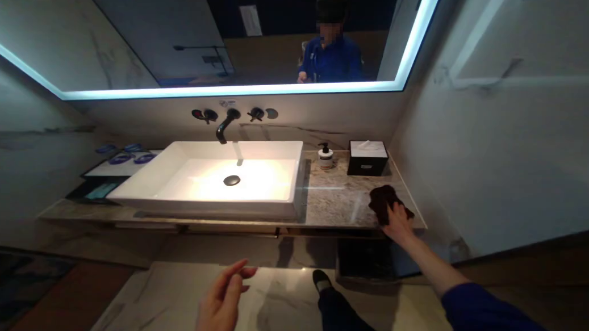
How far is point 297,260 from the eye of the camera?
120.8 centimetres

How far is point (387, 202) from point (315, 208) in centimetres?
26.3

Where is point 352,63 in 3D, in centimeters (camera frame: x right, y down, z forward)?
(39.9, -92.4, 120.9)

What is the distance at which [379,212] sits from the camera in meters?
0.478

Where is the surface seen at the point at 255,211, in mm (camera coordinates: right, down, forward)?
(-137, 221, 657)

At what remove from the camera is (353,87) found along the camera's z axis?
63.3 cm

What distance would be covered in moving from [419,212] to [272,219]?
52.0 cm

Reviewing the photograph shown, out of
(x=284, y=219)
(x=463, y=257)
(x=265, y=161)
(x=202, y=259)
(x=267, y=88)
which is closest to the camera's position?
(x=463, y=257)

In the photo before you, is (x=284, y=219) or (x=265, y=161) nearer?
(x=284, y=219)

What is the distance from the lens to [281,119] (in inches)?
32.66

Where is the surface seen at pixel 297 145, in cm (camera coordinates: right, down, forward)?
(1.7, -11.6, 78.7)

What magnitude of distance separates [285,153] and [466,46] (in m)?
0.733

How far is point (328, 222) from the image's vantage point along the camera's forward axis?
622mm

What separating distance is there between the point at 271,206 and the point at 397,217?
1.320 ft

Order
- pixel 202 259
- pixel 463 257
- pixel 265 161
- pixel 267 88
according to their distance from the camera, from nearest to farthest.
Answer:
pixel 463 257, pixel 267 88, pixel 265 161, pixel 202 259

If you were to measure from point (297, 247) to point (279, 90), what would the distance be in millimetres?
1312

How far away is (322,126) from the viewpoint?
85.9cm

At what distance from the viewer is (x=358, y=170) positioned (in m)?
0.751

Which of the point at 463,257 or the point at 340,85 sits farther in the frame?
the point at 340,85

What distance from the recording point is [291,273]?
1.128 meters

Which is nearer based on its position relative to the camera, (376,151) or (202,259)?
(376,151)

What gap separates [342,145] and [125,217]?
3.343 ft

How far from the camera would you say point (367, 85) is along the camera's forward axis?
622mm
